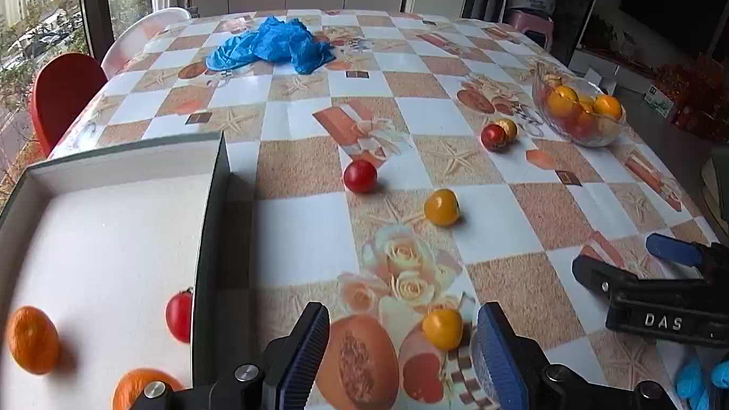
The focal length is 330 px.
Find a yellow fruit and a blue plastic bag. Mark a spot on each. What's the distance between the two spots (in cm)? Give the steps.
Yellow fruit: at (442, 325), depth: about 15.5 cm
Blue plastic bag: at (280, 41), depth: about 32.8 cm
Difference in the image plane: about 31.5 cm
Depth difference = 32.8 - 15.5 = 17.3 cm
Straight-line distance = sqrt(difference in the image plane^2 + depth difference^2) = sqrt(31.5^2 + 17.3^2) = 35.9 cm
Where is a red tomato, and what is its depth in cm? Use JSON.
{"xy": [179, 308], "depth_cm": 12.3}
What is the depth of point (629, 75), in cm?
218.1
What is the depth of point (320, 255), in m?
0.18
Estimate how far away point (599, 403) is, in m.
0.06
